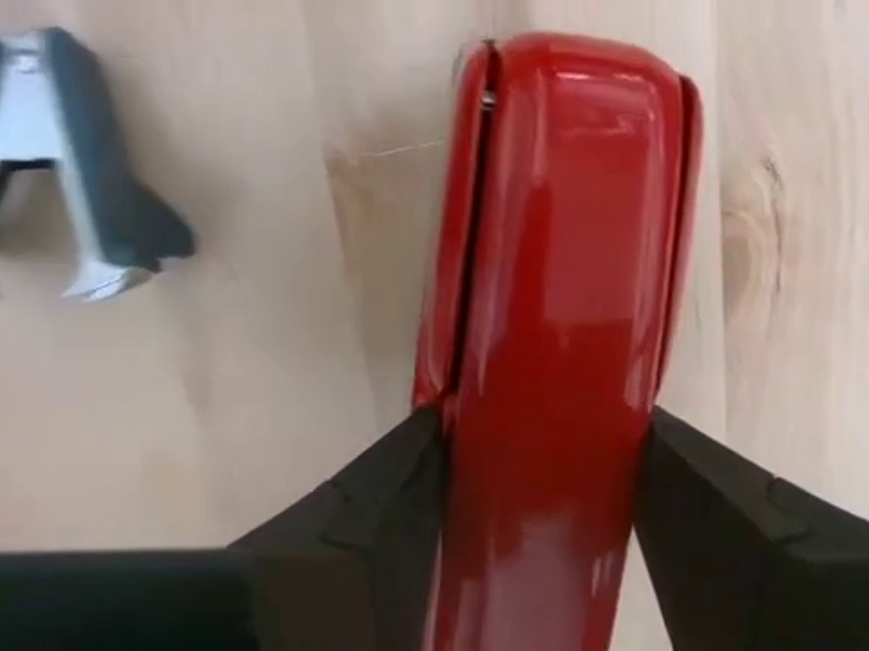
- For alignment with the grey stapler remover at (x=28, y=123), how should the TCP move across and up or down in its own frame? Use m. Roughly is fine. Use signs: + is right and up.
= [-0.10, 0.05]
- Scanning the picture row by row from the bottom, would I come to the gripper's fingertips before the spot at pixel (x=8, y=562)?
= no
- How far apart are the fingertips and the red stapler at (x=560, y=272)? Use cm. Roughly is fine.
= 4
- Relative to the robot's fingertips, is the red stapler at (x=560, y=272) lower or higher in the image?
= higher
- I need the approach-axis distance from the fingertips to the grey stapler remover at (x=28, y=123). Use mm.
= 29
